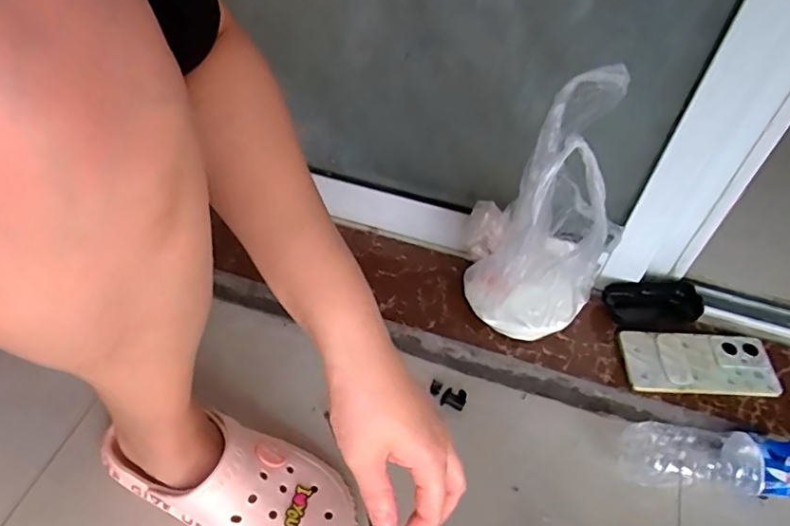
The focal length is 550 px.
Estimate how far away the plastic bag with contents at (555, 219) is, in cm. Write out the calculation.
Edge pixels: (624, 65), (493, 329)
Actual size across the view: about 29.0 cm
Apparent size = sqrt((624 - 493)^2 + (329 - 65)^2) = 295 px
Depth = focal length * actual size / apparent size = 550 * 29.0 / 295 = 54.1 cm
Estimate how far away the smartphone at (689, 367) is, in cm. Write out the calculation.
Edge pixels: (623, 361), (773, 367)
Actual size across the view: about 16.4 cm
Apparent size = sqrt((773 - 623)^2 + (367 - 361)^2) = 150 px
Depth = focal length * actual size / apparent size = 550 * 16.4 / 150 = 60.1 cm
